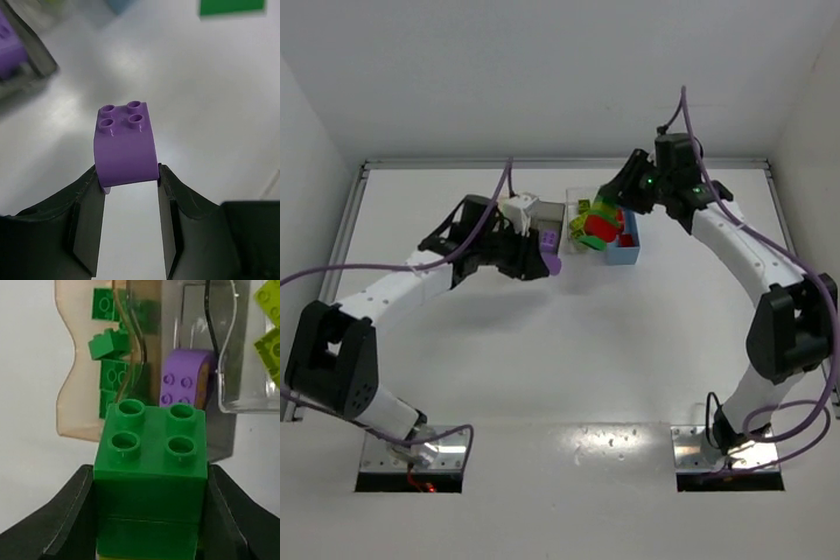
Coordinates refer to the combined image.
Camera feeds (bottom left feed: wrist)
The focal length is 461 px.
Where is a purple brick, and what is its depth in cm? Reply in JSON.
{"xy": [182, 377], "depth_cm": 35.3}
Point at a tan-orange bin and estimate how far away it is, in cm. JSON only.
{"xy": [83, 354], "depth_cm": 45.4}
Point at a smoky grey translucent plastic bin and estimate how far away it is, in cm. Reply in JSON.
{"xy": [174, 313], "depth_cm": 42.1}
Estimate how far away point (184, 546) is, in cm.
14.2
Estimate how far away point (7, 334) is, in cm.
60.3
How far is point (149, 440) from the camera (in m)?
0.137
